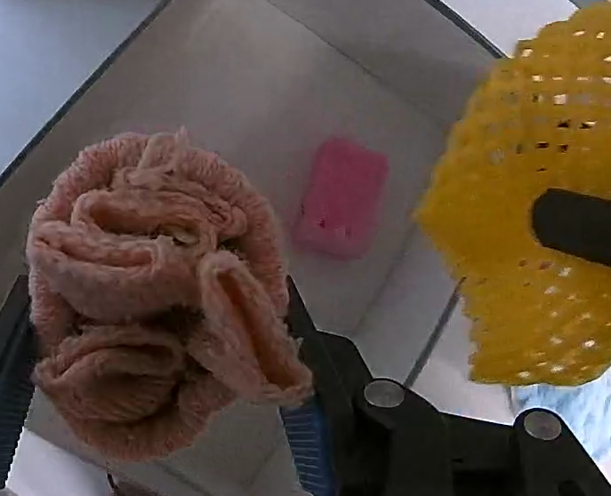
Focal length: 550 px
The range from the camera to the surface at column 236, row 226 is 3.9 inches.
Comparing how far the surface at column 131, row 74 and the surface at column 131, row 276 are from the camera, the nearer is the surface at column 131, row 276.
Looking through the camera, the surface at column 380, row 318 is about 12.7 inches away.
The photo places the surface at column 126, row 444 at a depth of 3.7 inches.
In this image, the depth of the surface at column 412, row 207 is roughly 14.6 inches.
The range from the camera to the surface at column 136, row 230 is 3.6 inches.
